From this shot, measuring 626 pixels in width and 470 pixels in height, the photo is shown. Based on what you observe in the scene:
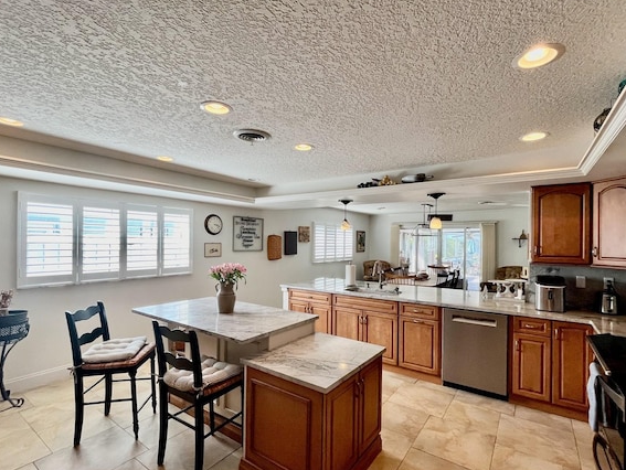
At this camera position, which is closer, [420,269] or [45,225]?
[45,225]

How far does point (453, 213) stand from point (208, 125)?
6922 mm

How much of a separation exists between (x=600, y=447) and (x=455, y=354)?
1.36 meters

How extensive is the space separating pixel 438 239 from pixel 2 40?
807cm

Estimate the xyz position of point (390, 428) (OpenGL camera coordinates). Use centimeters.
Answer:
(67, -166, -252)

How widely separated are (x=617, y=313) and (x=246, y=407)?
3.39m

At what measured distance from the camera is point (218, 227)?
4.93 metres

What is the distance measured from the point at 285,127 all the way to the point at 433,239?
6.62 meters

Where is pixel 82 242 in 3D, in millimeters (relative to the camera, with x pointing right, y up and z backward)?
(-2626, -89, -3620)

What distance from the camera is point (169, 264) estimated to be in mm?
4364

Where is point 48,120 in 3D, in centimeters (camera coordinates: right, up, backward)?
(-196, 85, -239)

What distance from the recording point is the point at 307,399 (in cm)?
171

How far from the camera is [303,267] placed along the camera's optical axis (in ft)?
21.2

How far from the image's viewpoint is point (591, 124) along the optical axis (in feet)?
7.02

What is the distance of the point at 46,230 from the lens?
338cm

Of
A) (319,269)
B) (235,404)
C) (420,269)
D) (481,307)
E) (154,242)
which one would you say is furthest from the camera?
(420,269)

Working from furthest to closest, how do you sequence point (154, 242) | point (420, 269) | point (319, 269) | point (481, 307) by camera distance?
point (420, 269), point (319, 269), point (154, 242), point (481, 307)

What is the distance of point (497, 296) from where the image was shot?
358cm

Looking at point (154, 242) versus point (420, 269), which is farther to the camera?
point (420, 269)

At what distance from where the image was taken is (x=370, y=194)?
3808 millimetres

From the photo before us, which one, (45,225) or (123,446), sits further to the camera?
(45,225)

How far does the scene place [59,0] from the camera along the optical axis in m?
1.19

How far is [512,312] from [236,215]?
13.5 feet
